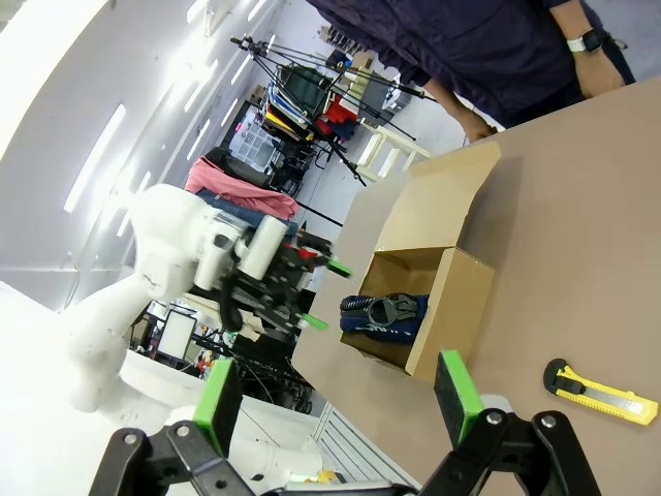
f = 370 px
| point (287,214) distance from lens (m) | 2.3 |
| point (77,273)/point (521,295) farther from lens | point (77,273) |
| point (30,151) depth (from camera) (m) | 1.7 |
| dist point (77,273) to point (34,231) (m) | 1.5 |
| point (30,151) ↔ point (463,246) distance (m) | 2.5 |
